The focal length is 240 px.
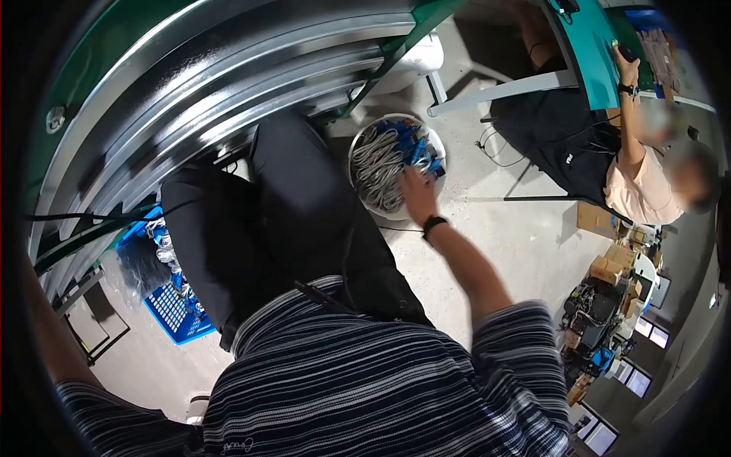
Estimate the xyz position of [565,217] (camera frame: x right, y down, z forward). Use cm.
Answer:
(156.2, -10.9, 149.1)

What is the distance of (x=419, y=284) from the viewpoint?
1.167m

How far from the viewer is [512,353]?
0.205 meters

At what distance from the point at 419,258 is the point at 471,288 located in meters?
0.737

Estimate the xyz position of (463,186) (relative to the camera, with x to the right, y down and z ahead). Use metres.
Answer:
(0.420, -0.217, 1.092)

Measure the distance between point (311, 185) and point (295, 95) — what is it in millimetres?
171

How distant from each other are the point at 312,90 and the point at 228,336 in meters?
0.470

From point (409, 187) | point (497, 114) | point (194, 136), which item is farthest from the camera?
point (497, 114)

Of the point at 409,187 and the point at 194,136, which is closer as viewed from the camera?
the point at 194,136

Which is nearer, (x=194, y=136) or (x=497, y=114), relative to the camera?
(x=194, y=136)

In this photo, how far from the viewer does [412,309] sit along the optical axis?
379 millimetres

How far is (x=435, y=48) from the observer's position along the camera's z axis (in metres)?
0.500

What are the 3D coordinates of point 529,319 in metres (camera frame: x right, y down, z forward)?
(0.192, 0.112, 0.235)

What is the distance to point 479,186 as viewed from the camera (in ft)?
3.696

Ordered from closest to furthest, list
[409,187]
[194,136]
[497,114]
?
[194,136] → [409,187] → [497,114]

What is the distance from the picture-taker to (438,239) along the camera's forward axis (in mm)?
488

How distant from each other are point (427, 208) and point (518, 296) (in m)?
1.405

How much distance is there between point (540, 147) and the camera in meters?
0.776

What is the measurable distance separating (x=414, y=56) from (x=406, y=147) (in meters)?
0.276

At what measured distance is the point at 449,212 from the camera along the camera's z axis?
3.610 feet

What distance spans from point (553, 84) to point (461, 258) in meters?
0.487

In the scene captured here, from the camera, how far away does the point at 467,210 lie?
3.684 ft
